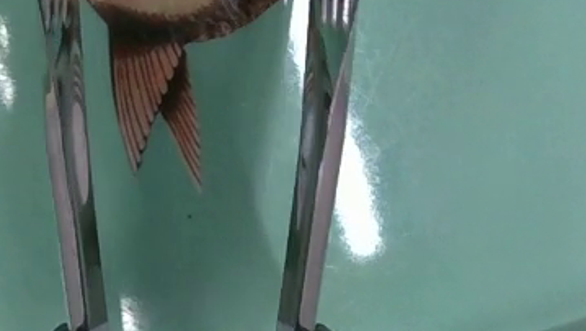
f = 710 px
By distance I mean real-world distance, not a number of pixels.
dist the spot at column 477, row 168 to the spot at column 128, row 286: 8.3 cm.
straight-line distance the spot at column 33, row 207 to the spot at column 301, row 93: 6.1 cm.
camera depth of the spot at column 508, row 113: 16.1 cm.
